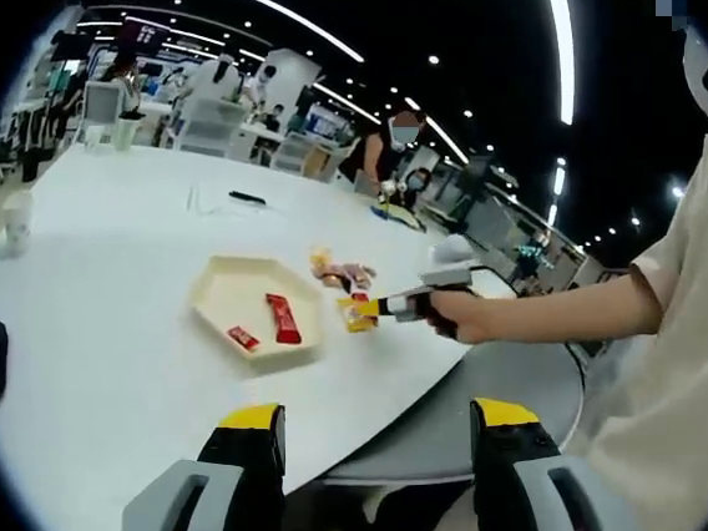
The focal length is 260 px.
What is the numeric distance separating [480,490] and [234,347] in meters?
0.279

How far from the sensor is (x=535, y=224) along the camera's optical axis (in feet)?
14.860

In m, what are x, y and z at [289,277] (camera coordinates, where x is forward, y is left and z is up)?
(0.447, 0.111, -0.020)

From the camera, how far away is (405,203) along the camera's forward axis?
6.761 feet

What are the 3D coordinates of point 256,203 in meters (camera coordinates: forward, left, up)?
(0.736, 0.292, 0.185)

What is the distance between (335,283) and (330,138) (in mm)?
5247

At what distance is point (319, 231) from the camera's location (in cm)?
77.9

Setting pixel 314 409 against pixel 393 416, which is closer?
pixel 314 409

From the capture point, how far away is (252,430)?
0.263 ft

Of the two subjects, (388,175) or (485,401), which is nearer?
(485,401)

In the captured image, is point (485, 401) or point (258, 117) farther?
point (258, 117)

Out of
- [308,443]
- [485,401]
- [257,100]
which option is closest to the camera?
[485,401]

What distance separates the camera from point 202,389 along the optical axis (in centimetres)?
22.4

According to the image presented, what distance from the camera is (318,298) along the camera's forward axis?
43.5 cm

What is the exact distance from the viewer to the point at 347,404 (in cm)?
30.2

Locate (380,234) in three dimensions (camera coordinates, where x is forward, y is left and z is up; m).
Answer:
(1.070, -0.108, 0.125)

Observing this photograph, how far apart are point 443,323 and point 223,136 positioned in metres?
2.015

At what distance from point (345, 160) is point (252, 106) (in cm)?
272.0

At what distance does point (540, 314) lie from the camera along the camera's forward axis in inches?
10.46

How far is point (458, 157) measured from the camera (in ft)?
15.998

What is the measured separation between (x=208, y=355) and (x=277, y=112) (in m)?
5.372

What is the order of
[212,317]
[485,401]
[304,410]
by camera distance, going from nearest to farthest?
[485,401], [304,410], [212,317]

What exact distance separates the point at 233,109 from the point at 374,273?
169.9 cm
